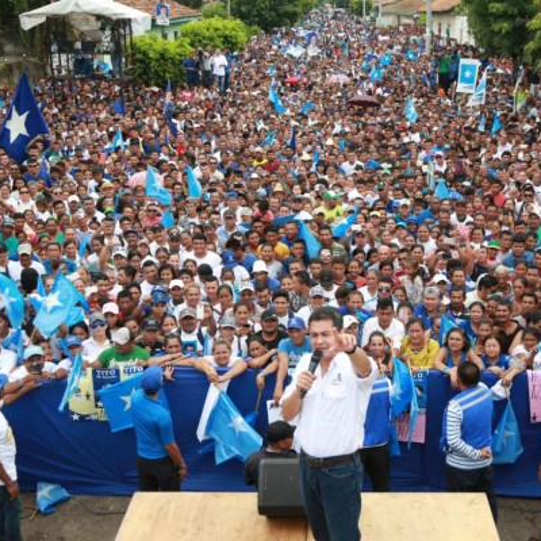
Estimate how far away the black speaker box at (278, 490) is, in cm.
460.2
